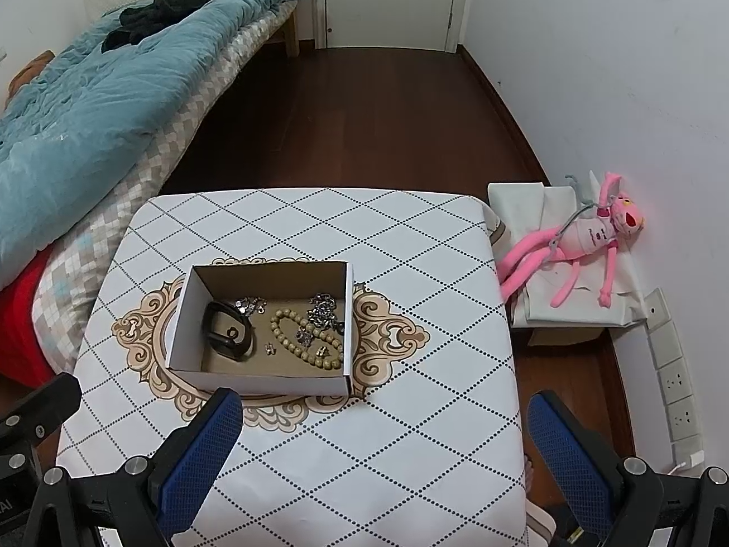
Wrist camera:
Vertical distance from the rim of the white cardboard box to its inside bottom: 6.9 centimeters
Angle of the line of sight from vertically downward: 33 degrees
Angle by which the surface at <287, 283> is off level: 86 degrees
